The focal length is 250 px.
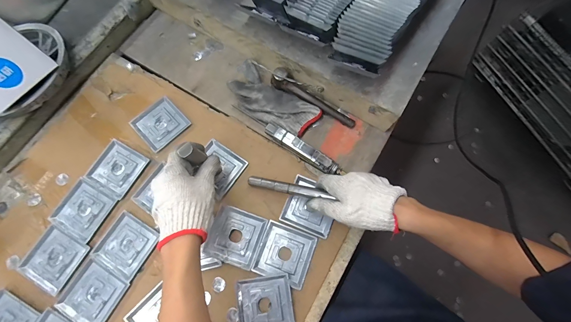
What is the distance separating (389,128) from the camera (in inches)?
19.71

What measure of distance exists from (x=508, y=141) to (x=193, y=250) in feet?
4.536

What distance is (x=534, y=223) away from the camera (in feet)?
3.713

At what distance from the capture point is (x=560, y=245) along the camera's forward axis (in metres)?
1.069

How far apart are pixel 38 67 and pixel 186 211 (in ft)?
1.319

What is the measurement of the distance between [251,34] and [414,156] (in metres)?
1.033

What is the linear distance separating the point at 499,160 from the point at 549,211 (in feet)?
0.903

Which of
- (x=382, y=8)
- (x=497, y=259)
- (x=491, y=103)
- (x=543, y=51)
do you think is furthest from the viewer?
(x=491, y=103)

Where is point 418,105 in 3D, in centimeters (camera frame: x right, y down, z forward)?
(67.7, -28.4, 129.8)

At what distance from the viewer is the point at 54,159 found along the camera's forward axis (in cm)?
49.6

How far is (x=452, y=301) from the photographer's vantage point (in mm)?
1012

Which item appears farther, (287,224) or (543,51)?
(543,51)

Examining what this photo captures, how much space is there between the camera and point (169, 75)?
0.552 meters

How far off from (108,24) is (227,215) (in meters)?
0.497

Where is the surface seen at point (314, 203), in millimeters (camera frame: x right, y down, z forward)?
(47, 69, 414)

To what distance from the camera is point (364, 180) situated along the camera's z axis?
1.245 feet

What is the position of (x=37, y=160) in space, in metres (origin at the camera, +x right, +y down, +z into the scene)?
(-0.484, 0.000, 0.497)

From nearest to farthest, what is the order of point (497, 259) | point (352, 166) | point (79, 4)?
1. point (497, 259)
2. point (352, 166)
3. point (79, 4)

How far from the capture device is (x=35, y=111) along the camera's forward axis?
0.501 m

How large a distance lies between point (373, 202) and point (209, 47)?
1.577 feet

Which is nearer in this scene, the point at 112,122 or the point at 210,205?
the point at 210,205

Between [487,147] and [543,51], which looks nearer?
[543,51]

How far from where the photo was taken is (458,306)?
1.005 meters
